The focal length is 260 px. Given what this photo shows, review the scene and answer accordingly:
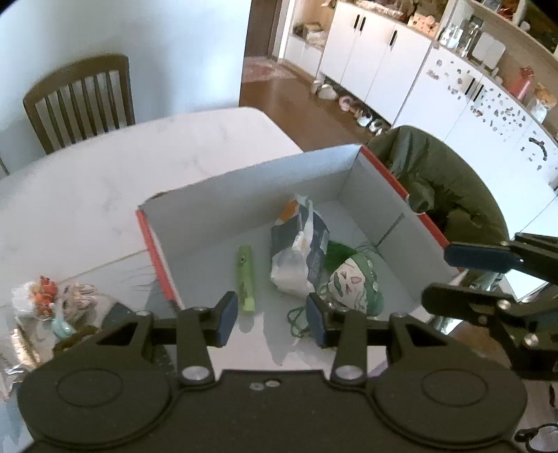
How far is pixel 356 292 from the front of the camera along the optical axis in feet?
0.845

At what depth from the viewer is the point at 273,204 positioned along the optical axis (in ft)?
0.993

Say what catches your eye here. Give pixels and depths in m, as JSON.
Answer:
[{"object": "dark green jacket", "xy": [439, 188], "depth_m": 0.531}, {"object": "crumpled snack bag", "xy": [299, 251], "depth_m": 0.256}, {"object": "green tube", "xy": [246, 279], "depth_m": 0.265}, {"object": "open box", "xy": [244, 199], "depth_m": 0.268}, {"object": "table", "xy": [105, 181], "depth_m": 0.325}, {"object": "green-haired doll", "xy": [355, 282], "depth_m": 0.261}]

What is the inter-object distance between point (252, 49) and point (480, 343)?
3.206 metres

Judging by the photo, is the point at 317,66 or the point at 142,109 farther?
the point at 317,66

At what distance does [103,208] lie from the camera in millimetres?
301

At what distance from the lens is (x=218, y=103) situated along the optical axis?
3.667ft

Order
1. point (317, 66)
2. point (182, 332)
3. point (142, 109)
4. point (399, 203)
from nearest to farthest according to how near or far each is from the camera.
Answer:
1. point (182, 332)
2. point (399, 203)
3. point (142, 109)
4. point (317, 66)

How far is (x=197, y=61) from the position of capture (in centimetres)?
87.8

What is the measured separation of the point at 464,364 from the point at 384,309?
0.257 metres

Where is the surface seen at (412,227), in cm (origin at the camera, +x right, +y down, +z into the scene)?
(15.5, -0.5, 27.2)

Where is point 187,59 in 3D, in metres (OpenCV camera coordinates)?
(-0.387, -0.720, 0.846)

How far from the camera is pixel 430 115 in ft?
4.454

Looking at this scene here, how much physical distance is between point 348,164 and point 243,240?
0.167 meters

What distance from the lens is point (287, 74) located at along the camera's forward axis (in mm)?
2219

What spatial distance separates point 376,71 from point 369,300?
1.937 meters

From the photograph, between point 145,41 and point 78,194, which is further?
point 145,41

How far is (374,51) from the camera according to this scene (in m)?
1.482
